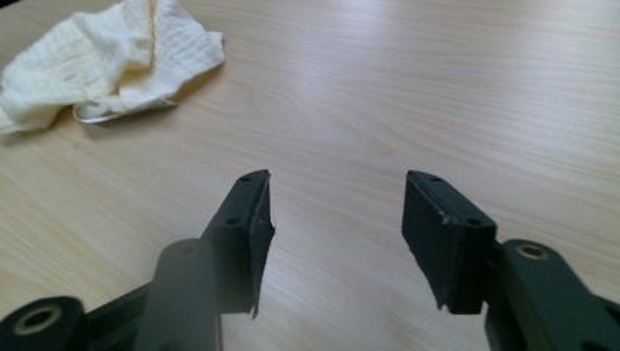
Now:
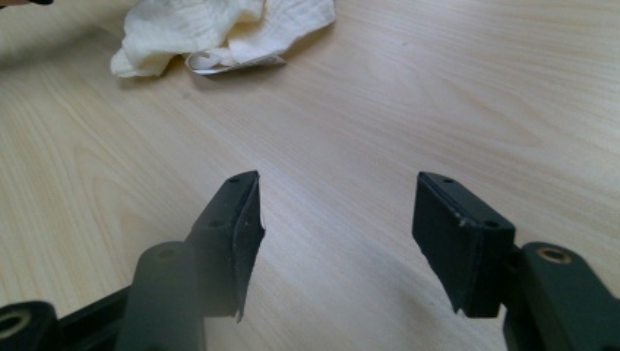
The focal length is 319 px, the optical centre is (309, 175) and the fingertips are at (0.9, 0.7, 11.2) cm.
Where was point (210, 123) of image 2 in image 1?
[100, 170]
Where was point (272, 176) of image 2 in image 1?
[162, 213]
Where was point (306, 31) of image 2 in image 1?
[192, 74]
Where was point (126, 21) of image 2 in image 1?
[3, 76]
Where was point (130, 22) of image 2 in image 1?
[8, 77]
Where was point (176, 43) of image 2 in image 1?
[61, 94]
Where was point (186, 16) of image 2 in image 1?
[73, 67]
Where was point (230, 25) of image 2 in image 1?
[118, 73]
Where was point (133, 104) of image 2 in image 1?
[17, 160]
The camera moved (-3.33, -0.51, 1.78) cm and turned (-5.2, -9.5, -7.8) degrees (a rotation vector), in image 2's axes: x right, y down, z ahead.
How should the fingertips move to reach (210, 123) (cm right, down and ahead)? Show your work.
In image 1: (100, 170)
Lens distortion: small
Without the rotation = (100, 170) rotated by (5.2, 9.5, 7.8) degrees = (171, 120)
Shift in x = 171 − 210 = -39 px
Pixels from centre = 171 − 309 = -138 px
Depth = (focal length × move right − pixels from centre × move ahead) ÷ shift = (319 × (-3.33) − (-138) × 1.78) ÷ (-39) = (-1062.27 − (-245.64)) ÷ (-39) = -816.63 ÷ (-39) = 20.9 cm
Right of the camera = (x − centre x) × depth ÷ focal length = (210 − 309) × 20.9 ÷ 319 = -6.5 cm
Down from the camera = (y − centre y) × depth ÷ focal length = (123 − 175) × 20.9 ÷ 319 = -3.4 cm
Offset = (right, down, depth) − fingertips = (-6.5, -3.4, 20.9) − (0.9, 0.7, 11.2) = (-7.4, -4.1, 9.7) cm
Between the fingers? no
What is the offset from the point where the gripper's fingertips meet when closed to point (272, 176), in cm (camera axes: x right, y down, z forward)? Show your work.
In image 1: (162, 213)
Lens distortion: small
Without the rotation = (162, 213) rotated by (5.2, 9.5, 7.8) degrees = (221, 167)
Shift in x = 221 − 272 = -51 px
Pixels from centre = 221 − 309 = -88 px
Depth = (focal length × move right − pixels from centre × move ahead) ÷ shift = (319 × (-3.33) − (-88) × 1.78) ÷ (-51) = (-1062.27 − (-156.64)) ÷ (-51) = -905.63 ÷ (-51) = 17.8 cm
Right of the camera = (x − centre x) × depth ÷ focal length = (272 − 309) × 17.8 ÷ 319 = -2.1 cm
Down from the camera = (y − centre y) × depth ÷ focal length = (176 − 175) × 17.8 ÷ 319 = 0.1 cm
Offset = (right, down, depth) − fingertips = (-2.1, 0.1, 17.8) − (0.9, 0.7, 11.2) = (-3.0, -0.6, 6.6) cm
Between the fingers? no
